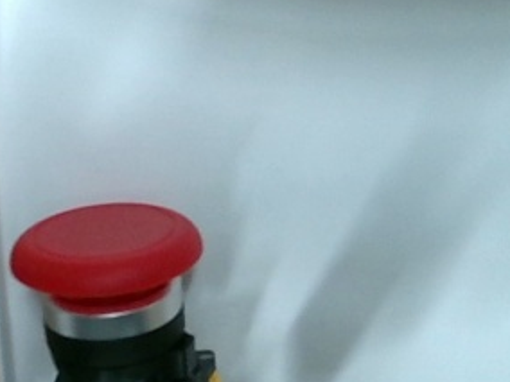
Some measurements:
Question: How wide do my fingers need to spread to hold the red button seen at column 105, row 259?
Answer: About 4.3 centimeters.

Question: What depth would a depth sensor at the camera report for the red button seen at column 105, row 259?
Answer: About 15.3 centimeters.

